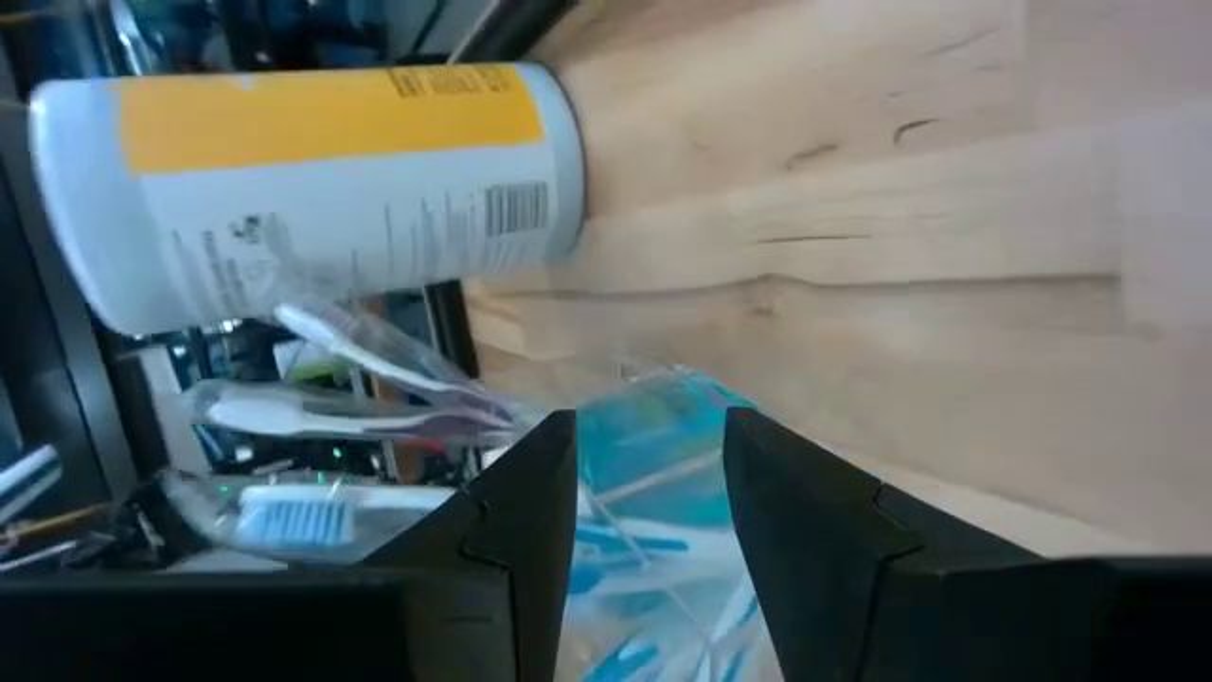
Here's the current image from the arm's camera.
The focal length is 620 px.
required jaw opening for the white container: 9 centimeters
